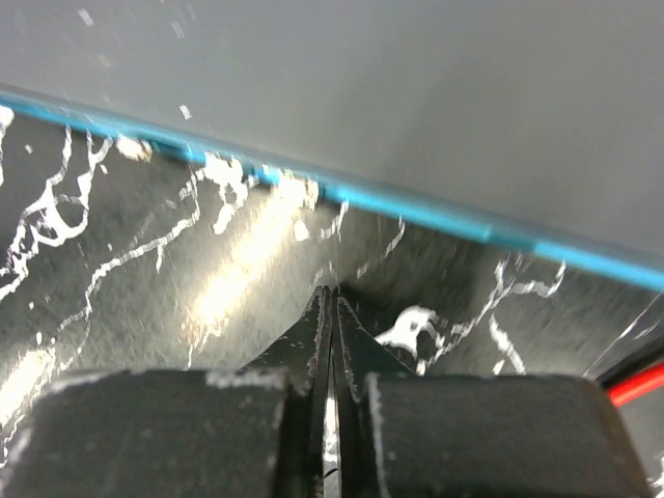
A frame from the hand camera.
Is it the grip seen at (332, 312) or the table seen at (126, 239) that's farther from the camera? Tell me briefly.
Farther: the table

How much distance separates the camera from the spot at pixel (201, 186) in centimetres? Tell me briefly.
Approximately 16.6 cm.

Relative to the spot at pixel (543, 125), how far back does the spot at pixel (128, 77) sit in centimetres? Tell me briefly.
The gap is 2.1 cm.

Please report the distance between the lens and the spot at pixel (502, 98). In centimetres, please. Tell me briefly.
Somewhere near 10.4 cm.

